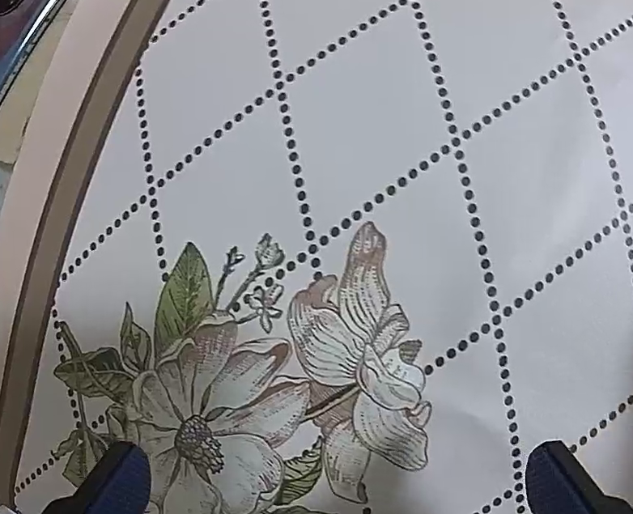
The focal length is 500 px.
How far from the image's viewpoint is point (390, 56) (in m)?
0.18

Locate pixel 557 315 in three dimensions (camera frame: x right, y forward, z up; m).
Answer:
(0.086, 0.162, -0.020)

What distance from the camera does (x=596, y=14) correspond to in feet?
0.54

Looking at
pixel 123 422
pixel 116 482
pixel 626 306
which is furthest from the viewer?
pixel 123 422

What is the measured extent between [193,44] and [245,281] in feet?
0.34

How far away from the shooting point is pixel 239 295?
0.18m

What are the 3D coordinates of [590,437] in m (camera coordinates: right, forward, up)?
(0.102, 0.156, -0.066)

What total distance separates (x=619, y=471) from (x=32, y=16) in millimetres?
335

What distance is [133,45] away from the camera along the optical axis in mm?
196

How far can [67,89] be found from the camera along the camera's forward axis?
19.8cm

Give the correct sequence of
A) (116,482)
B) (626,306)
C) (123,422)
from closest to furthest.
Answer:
(116,482)
(626,306)
(123,422)

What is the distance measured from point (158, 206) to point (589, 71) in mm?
178

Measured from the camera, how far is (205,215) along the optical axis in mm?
185

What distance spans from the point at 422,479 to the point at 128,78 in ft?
0.66

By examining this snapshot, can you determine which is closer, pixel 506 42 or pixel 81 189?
pixel 506 42

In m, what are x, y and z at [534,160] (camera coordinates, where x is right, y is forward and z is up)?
(0.079, 0.166, 0.036)

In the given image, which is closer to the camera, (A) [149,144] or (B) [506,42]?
(B) [506,42]

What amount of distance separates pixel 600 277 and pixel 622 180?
3.9 centimetres

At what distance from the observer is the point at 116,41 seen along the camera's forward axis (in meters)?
0.20

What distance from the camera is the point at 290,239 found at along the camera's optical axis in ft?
0.59

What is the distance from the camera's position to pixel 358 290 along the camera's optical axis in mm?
175

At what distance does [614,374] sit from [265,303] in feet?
0.44
